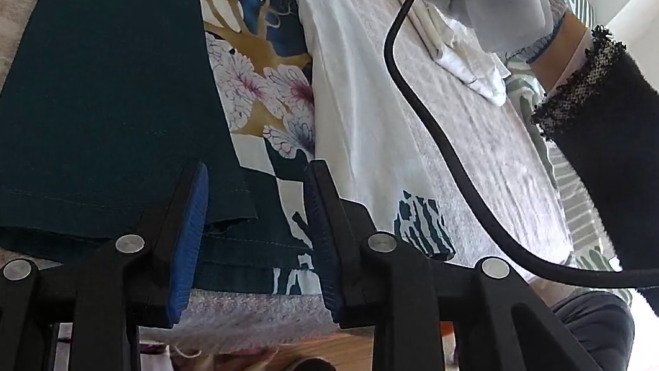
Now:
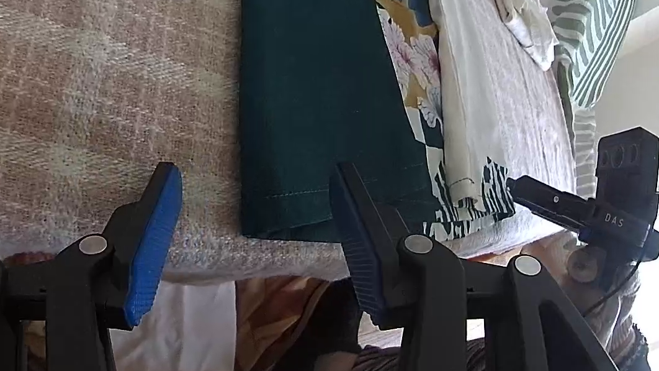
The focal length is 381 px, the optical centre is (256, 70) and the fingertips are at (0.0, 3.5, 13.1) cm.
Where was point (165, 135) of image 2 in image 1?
out of view
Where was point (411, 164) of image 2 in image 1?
[228, 189]
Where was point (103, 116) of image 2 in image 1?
out of view
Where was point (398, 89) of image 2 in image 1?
[221, 113]
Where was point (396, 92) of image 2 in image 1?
[218, 115]
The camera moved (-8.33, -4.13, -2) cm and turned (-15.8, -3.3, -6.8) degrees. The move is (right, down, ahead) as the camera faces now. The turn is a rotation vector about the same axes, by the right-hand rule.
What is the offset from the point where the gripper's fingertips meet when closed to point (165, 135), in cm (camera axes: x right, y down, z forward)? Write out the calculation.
Match in image 1: out of view, so can't triangulate
Estimated depth ≈ 12.5 cm
Right of the camera = (x - centre x) * depth / focal length = (165 - 256) * 12.5 / 381 = -3.0 cm
Down from the camera = (y - centre y) * depth / focal length = (135 - 70) * 12.5 / 381 = 2.1 cm
Offset = (right, down, depth) - fingertips = (-3.0, 2.1, 12.5) - (0.0, 3.5, 13.1) = (-3.0, -1.4, -0.6) cm
Is that point where the fingertips would close? maybe
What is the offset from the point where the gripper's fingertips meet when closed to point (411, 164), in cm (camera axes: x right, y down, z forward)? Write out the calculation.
Match in image 1: (228, 189)
Lens distortion: too large to triangulate
Estimated depth ≈ 18.2 cm
Right of the camera ≈ 8.0 cm
Down from the camera ≈ 4.9 cm
Offset = (right, down, depth) - fingertips = (8.0, 4.9, 18.2) - (0.0, 3.5, 13.1) = (8.0, 1.4, 5.1) cm
Is that point where the fingertips would close? no
